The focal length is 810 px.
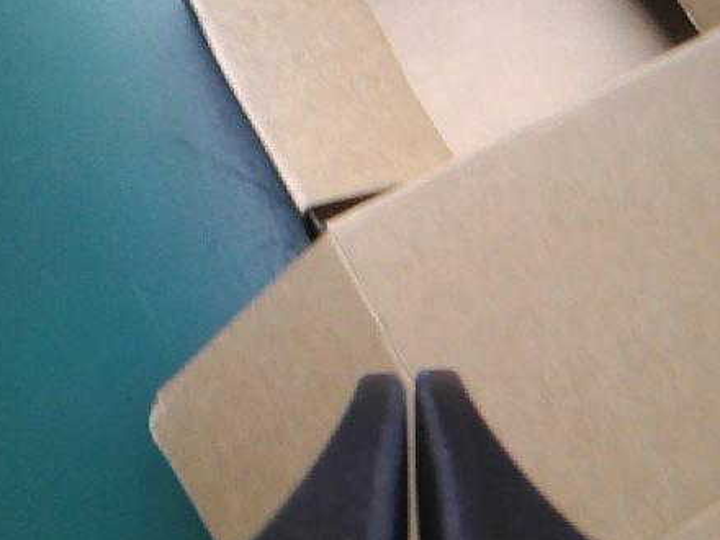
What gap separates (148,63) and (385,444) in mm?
376

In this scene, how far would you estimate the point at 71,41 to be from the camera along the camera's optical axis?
0.43m

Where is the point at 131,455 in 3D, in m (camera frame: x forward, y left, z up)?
(0.386, 0.104, -0.085)

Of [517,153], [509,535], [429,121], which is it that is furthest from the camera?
[429,121]

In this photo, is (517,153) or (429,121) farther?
(429,121)

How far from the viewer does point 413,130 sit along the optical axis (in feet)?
1.28

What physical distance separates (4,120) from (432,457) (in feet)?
1.30

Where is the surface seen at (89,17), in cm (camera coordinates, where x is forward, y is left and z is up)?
(43.8, 14.5, 13.6)

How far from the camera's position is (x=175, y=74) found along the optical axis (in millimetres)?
427

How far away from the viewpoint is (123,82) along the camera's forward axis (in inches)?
16.83

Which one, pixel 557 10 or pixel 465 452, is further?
pixel 557 10

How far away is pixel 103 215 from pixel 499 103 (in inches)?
8.19

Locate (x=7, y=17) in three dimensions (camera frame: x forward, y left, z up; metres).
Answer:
(0.439, 0.188, 0.136)

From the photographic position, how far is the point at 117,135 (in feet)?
1.38

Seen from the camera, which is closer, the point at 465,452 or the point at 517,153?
the point at 465,452

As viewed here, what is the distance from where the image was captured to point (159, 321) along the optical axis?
1.306 ft

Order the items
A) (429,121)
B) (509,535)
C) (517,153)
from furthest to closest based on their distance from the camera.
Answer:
(429,121)
(517,153)
(509,535)

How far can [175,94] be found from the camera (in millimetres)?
424

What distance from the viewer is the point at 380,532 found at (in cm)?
7.9

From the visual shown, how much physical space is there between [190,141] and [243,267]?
7.3 cm

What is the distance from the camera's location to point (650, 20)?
1.366 feet

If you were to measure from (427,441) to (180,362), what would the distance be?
1.024 feet

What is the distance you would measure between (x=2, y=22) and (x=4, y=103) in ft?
0.16
